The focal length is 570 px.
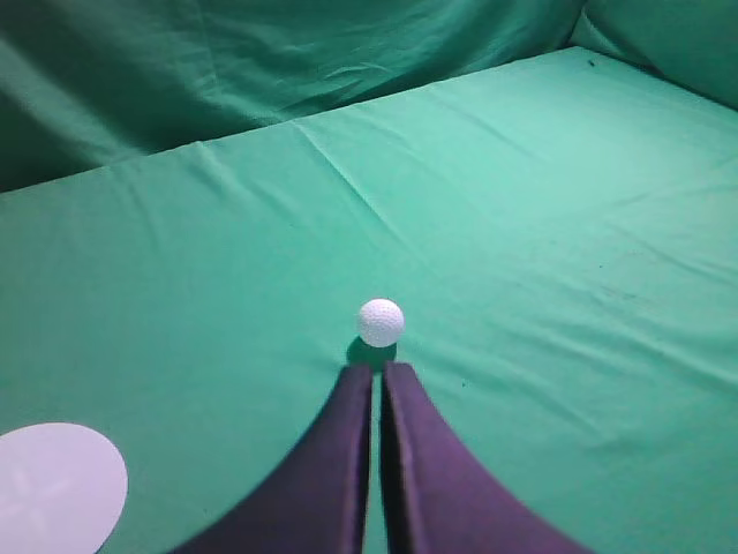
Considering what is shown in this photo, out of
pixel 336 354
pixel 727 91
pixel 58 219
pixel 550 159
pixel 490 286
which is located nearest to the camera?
pixel 336 354

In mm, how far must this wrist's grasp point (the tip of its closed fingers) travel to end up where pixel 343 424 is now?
31

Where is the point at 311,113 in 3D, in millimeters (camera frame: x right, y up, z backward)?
(-84, 210, -831)

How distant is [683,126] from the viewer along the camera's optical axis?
77.3 centimetres

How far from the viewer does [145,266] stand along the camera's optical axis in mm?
563

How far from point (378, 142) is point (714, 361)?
450 mm

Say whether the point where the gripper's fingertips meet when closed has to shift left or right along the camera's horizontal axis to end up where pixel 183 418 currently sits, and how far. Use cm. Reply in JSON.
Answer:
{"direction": "left", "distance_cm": 14.4}

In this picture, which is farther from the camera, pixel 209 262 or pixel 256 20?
pixel 256 20

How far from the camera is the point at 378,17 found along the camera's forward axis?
2.638ft

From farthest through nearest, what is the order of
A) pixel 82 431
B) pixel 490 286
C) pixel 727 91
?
pixel 727 91, pixel 490 286, pixel 82 431

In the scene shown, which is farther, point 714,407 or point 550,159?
point 550,159

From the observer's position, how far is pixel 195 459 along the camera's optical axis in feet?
1.34

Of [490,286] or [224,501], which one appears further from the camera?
[490,286]

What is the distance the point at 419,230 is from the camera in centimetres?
60.6

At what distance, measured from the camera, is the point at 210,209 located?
63.2 centimetres

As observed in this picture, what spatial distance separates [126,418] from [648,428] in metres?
0.39

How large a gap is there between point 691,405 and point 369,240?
12.56 inches

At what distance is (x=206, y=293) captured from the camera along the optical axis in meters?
0.53

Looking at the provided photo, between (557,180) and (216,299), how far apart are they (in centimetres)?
41.5

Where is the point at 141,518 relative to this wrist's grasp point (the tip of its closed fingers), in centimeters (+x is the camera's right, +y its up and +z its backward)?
(-15.3, -14.1, -25.8)

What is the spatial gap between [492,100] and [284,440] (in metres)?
0.60

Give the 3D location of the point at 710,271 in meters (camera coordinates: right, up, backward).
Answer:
(0.332, -0.014, -0.557)

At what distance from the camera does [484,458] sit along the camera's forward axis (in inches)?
16.14

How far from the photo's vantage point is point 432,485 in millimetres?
75

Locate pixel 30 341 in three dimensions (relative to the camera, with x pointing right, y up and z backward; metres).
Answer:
(-0.291, -0.072, -0.491)

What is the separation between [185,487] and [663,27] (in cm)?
88.0

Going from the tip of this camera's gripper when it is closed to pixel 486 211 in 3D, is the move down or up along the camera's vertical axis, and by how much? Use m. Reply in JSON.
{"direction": "up", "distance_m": 0.082}
